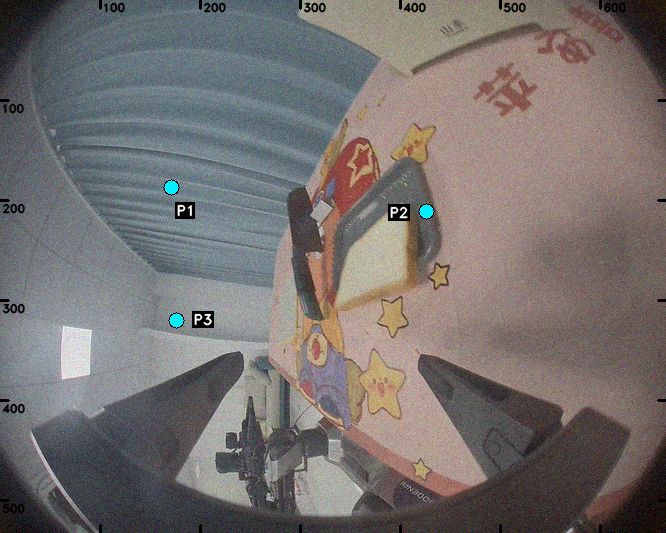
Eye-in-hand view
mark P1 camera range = 42 inches
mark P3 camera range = 115 inches
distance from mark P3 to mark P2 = 171 inches
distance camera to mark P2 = 5 inches
